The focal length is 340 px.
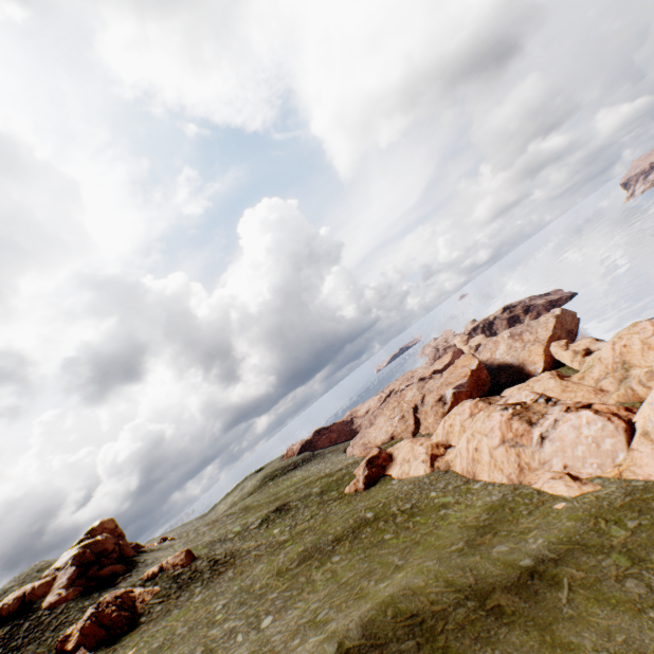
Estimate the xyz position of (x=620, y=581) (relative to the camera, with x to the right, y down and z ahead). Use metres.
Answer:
(12.82, 11.16, 14.79)

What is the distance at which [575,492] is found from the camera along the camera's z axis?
81.8 ft

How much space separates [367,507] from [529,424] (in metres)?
19.5

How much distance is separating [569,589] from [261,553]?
105ft

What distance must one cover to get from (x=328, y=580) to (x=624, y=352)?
4715 centimetres

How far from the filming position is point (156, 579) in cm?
3692

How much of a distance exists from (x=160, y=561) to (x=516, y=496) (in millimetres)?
41674

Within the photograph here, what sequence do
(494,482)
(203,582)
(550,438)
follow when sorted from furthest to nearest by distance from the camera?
(203,582), (494,482), (550,438)

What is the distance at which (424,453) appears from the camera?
46552mm

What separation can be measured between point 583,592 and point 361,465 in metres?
47.1

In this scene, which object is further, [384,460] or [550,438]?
[384,460]

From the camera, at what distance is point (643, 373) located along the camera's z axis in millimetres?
38521

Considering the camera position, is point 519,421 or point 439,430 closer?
point 519,421

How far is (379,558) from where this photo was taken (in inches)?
1065

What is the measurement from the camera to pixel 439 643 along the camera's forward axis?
562 inches

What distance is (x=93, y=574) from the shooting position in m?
38.8

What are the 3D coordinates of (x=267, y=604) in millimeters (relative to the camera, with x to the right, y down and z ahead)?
(-4665, 21846, 26660)

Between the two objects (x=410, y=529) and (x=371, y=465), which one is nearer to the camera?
(x=410, y=529)

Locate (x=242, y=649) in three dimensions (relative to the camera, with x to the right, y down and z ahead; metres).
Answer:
(-5.03, 19.39, 20.43)

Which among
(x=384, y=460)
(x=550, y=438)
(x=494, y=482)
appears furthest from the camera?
(x=384, y=460)

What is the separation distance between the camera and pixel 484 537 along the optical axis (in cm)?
2297

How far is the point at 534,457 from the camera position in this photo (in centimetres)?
3058

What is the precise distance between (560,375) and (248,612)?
175 ft
